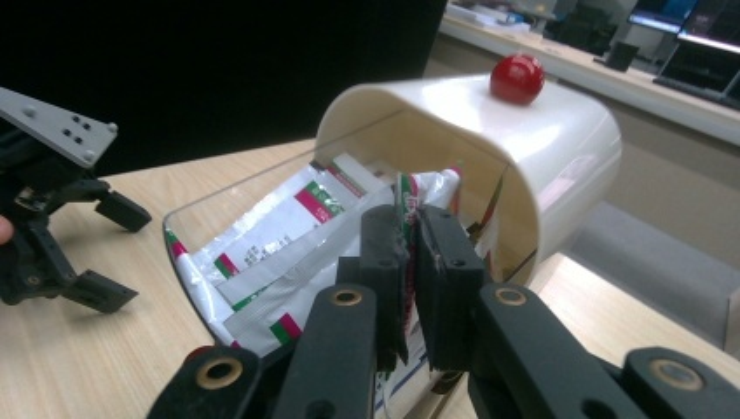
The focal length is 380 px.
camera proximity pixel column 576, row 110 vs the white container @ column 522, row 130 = white container @ column 522, row 130
